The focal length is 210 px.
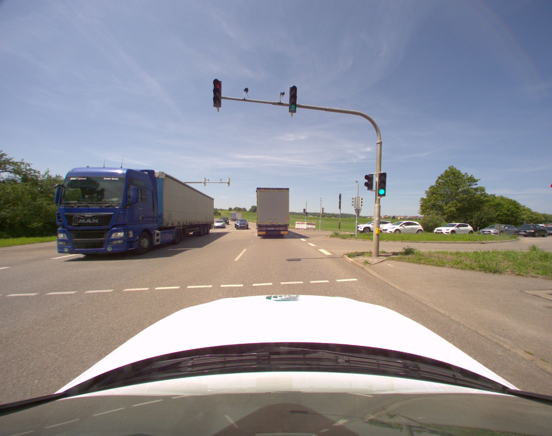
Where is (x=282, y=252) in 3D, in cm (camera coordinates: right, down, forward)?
(12, 166, 982)

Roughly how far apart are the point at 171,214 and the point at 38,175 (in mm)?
17195

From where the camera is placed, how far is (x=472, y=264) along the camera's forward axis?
6114 mm

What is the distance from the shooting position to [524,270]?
5396 millimetres

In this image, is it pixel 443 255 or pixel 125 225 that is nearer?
pixel 443 255

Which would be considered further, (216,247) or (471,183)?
(471,183)

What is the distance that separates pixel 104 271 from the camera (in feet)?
20.7

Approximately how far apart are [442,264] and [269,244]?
28.5 ft

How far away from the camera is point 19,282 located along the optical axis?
514cm

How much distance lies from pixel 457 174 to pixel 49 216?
171 ft

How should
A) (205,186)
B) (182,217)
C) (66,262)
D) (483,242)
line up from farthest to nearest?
(205,186) → (483,242) → (182,217) → (66,262)

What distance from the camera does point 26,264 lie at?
7329mm

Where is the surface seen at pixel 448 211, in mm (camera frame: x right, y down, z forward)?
(25790, -862, 31626)

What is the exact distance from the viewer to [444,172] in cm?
3528

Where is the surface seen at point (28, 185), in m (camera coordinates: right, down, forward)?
(-18.87, -2.28, 15.47)

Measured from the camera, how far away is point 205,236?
19.7m

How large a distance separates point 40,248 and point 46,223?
10687mm

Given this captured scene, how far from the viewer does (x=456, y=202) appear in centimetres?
3269

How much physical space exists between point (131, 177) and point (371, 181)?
32.2 ft

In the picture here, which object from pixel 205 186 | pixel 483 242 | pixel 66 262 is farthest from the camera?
pixel 205 186

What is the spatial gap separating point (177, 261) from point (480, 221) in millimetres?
55660

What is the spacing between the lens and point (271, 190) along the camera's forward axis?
1588 centimetres

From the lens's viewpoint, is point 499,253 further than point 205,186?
No
